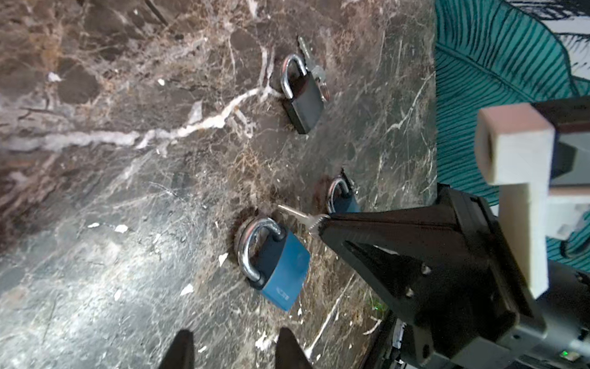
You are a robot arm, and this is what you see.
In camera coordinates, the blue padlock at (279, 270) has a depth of 8.2 in.
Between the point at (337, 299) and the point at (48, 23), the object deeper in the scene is the point at (337, 299).
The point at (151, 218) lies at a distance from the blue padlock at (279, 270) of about 3.8 in.
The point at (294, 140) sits 9.1 in from the camera.
